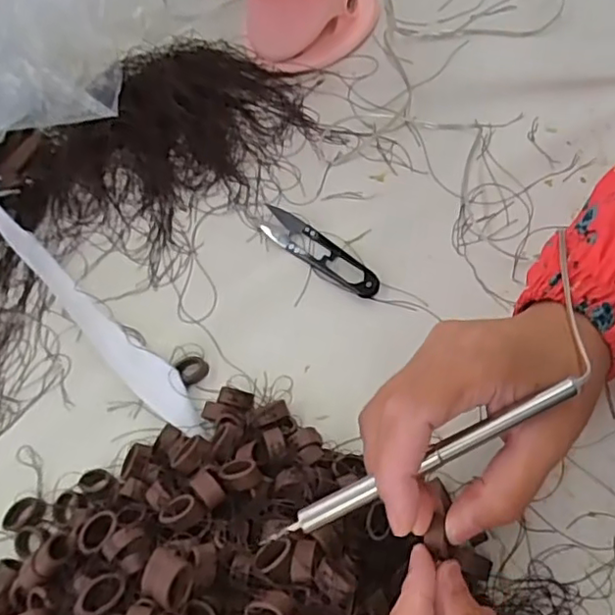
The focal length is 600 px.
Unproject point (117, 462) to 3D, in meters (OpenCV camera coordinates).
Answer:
(-0.106, 0.091, 0.387)

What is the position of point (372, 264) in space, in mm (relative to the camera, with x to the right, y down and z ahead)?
(46, -29, 396)

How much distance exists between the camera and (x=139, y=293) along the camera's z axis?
434 millimetres

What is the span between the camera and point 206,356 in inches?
15.75

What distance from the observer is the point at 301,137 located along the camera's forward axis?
0.455m

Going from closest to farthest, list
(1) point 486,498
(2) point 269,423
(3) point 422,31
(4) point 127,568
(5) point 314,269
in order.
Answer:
(1) point 486,498, (4) point 127,568, (2) point 269,423, (5) point 314,269, (3) point 422,31

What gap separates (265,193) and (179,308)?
0.101 m

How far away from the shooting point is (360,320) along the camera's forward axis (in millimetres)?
385

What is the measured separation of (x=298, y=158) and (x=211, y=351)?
0.508 feet

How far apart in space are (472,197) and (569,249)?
114 mm

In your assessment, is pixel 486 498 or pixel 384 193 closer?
pixel 486 498

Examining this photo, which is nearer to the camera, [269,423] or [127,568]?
[127,568]

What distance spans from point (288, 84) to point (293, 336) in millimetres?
202

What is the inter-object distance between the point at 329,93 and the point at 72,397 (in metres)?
0.271

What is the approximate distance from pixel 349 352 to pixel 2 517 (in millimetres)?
218

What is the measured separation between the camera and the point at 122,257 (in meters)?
0.451

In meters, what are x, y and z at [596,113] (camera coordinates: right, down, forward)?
(0.209, -0.141, 0.399)

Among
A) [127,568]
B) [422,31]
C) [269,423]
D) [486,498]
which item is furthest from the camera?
[422,31]

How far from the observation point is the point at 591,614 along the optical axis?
277 millimetres

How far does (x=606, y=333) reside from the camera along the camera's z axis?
25.9 cm

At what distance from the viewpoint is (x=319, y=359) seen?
0.383 metres

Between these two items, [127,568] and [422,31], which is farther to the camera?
[422,31]

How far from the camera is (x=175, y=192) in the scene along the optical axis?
18.19 inches
